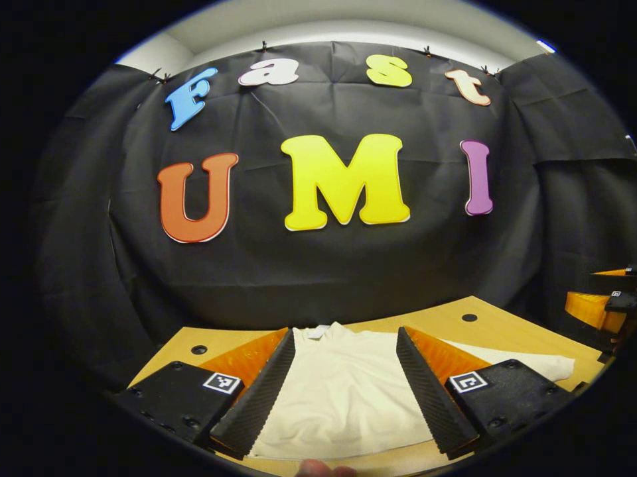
Measured in 3D, the distance from the garment at 342,391 to the desk at 511,332 is 467 millimeters.
The range from the camera to the garment at 342,391 is 281 millimeters.
Along the camera's viewing axis, the desk at 511,332 is 328 millimeters out.
The nearer to the camera, of the spot at 338,246 and the spot at 353,385, is the spot at 353,385.
The spot at 374,245 appears at a camera distance of 538 millimeters.
